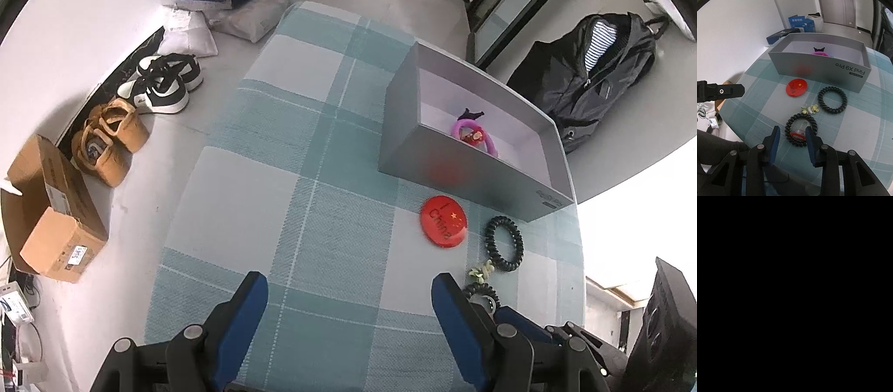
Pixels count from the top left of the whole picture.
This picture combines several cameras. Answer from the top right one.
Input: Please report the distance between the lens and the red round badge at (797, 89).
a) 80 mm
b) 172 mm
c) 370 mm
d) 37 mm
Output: b
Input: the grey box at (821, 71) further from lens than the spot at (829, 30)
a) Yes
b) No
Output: b
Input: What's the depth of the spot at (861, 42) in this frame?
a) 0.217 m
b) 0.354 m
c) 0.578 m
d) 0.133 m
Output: d
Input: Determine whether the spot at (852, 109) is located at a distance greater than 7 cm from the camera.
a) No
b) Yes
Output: b
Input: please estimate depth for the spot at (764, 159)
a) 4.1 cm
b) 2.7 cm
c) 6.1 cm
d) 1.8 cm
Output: c
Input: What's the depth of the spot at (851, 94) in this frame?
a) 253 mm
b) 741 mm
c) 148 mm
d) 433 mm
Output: c
